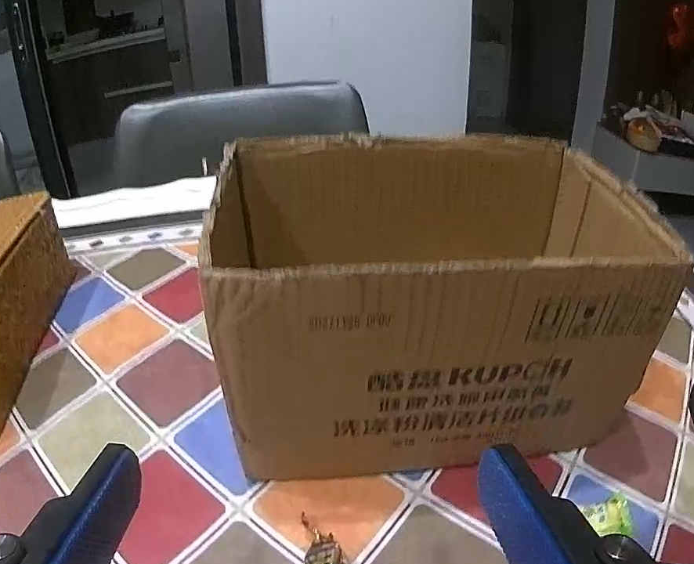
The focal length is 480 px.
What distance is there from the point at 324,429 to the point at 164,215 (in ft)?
1.36

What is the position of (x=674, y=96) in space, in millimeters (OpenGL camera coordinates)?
(1809, 1043, -2057)

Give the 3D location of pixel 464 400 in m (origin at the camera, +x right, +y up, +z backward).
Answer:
(0.058, -0.057, -0.226)

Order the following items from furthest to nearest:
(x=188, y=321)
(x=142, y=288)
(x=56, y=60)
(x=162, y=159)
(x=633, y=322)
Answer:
(x=56, y=60), (x=162, y=159), (x=142, y=288), (x=188, y=321), (x=633, y=322)

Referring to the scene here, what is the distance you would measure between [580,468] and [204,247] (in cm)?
25.8

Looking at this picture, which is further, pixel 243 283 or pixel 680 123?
pixel 680 123

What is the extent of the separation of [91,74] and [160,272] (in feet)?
10.36

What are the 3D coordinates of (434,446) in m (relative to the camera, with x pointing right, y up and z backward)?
(0.049, -0.089, -0.251)

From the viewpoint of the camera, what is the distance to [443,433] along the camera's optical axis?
24.3cm

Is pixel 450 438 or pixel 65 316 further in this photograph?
pixel 65 316

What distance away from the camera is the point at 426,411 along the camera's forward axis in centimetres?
22.9

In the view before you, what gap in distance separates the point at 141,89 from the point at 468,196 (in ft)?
10.65

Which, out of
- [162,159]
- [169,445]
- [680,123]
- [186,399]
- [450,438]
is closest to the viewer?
[450,438]

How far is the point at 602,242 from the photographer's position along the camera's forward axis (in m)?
0.28

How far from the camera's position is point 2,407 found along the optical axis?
0.933 ft

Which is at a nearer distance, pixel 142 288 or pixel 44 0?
pixel 142 288

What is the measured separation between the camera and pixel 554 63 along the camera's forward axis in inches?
103.65

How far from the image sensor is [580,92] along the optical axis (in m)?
2.38

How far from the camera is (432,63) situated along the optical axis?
1288mm

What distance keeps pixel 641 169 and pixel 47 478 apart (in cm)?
242.2

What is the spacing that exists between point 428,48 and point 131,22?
2.71 meters

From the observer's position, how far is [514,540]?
0.09 metres

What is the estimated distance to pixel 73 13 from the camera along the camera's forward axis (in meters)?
2.79
